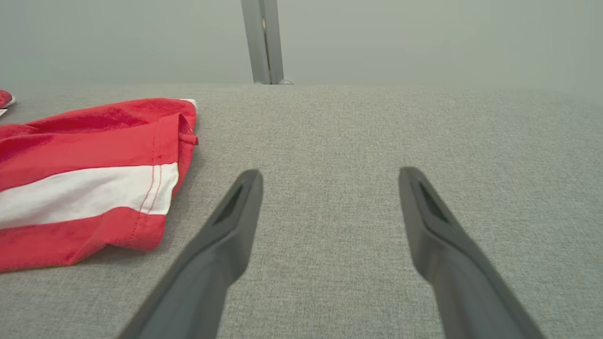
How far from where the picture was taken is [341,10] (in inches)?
27.13

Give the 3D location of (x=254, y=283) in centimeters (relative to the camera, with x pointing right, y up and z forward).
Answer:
(-2.8, -6.9, 21.1)

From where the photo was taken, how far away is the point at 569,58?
675 millimetres

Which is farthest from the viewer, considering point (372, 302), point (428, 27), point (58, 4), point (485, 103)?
point (58, 4)

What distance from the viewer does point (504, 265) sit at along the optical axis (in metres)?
0.21

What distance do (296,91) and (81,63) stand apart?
2.202ft

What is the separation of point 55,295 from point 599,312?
1.035ft

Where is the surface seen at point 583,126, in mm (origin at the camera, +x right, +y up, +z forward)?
(300, 46, 344)

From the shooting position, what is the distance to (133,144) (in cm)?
27.1

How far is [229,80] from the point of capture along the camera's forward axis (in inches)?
31.81

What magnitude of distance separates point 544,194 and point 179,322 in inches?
11.21

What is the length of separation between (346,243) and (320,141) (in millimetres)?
125

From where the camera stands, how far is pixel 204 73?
807 mm

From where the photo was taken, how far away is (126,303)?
20.7cm

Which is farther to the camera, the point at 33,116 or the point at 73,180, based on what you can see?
the point at 33,116

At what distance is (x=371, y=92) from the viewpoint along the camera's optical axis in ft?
1.43

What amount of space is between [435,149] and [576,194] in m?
0.11

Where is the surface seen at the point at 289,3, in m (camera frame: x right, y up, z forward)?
(-0.024, 0.346, 0.697)

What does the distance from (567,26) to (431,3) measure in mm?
279

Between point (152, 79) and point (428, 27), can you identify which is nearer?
point (428, 27)

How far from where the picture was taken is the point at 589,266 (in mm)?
204

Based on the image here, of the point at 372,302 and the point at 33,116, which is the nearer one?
the point at 372,302

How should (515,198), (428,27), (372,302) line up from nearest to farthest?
1. (372,302)
2. (515,198)
3. (428,27)
